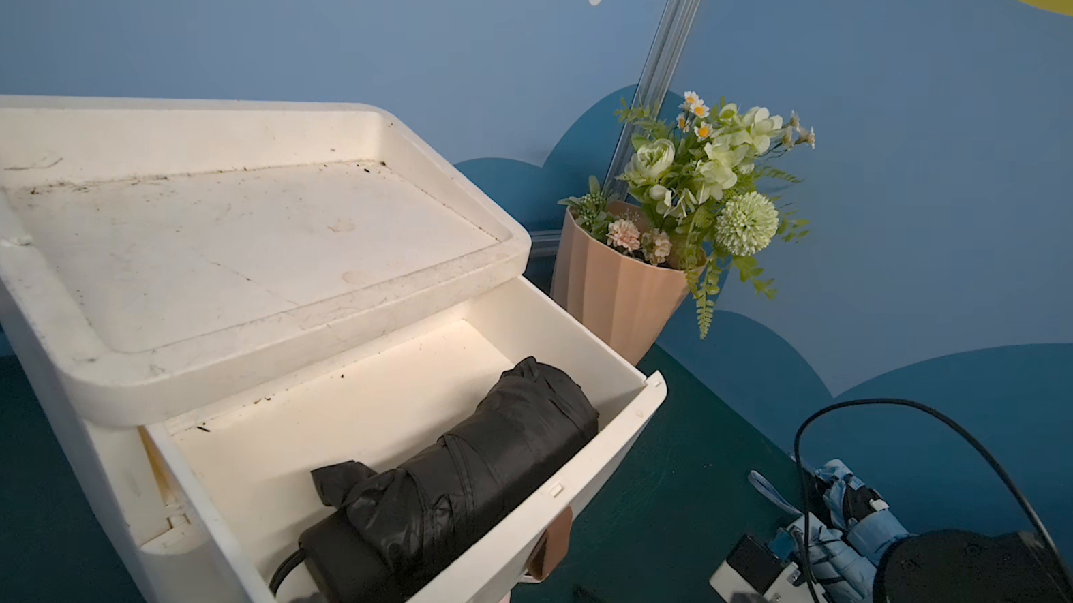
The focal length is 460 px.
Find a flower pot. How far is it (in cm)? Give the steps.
Position in the image: (625, 296)
Edge pixels: (556, 264), (666, 322)
Span in pixels = √((666 - 556)² + (322 - 264)²) = 124 px
Physical span ≈ 15.7 cm
Distance from the camera = focal length · physical span / span in pixels = 460 · 15.7 / 124 = 58.2 cm
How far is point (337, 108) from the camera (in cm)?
35.2
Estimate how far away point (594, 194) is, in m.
0.588
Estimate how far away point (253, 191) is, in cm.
29.8
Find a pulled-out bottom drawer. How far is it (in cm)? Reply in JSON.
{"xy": [366, 406], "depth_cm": 29.1}
